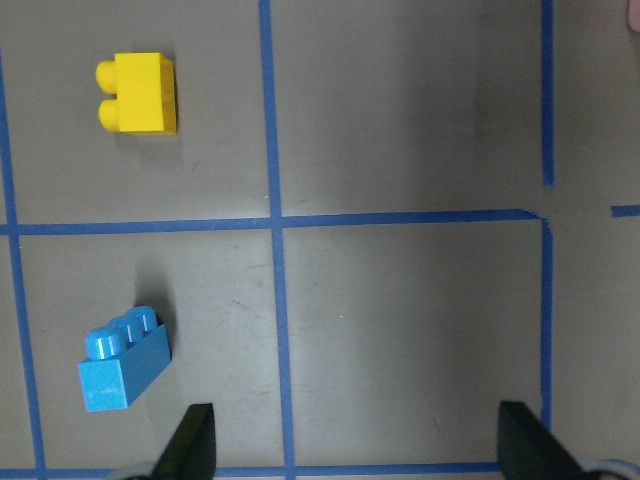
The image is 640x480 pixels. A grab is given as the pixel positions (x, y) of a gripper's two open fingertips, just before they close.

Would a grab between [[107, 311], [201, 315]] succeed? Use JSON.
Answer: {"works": false, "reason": "slips"}

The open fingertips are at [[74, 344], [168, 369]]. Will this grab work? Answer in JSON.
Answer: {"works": true}

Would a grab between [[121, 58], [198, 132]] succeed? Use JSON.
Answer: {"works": false, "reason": "slips"}

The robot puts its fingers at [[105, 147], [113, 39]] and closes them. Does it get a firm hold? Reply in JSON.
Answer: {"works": false, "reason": "slips"}

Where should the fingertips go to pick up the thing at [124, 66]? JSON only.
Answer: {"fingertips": [[137, 40], [138, 149]]}

